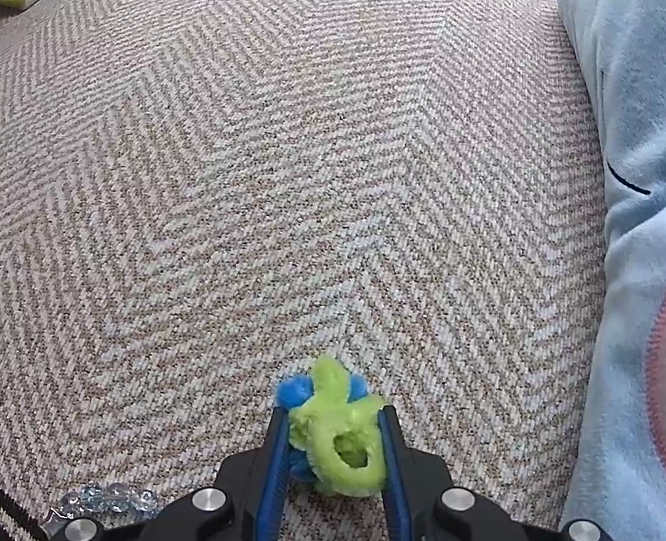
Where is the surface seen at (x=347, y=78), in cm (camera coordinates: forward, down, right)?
(20.6, -10.1, 0.8)

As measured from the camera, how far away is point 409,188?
0.17 m

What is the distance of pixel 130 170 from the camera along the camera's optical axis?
174mm

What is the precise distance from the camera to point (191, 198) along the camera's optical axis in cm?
16.8

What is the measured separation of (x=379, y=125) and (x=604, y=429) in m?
0.16

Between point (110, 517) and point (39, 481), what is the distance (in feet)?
0.11

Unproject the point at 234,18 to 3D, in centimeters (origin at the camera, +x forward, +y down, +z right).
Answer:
(23.2, -16.3, -6.1)

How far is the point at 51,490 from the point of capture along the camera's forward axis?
0.371 ft

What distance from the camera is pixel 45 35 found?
0.24 m

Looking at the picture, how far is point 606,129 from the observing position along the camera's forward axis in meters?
0.16

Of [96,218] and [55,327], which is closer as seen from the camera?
[55,327]

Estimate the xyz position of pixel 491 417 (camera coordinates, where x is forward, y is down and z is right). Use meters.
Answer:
(0.135, 0.050, 0.056)

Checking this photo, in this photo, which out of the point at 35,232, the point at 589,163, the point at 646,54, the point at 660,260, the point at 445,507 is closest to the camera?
the point at 445,507

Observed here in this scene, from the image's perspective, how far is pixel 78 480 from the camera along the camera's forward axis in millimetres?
117

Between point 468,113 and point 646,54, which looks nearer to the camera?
point 646,54

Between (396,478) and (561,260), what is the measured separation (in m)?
0.13

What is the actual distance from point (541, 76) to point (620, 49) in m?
0.09

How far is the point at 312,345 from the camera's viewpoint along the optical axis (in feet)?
0.47

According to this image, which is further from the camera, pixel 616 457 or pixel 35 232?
pixel 35 232

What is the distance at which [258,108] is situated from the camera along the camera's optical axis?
0.19 meters

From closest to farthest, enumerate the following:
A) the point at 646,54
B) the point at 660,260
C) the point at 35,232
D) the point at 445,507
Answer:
the point at 445,507, the point at 660,260, the point at 646,54, the point at 35,232

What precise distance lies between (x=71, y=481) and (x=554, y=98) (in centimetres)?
30.6

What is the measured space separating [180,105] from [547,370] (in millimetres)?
205
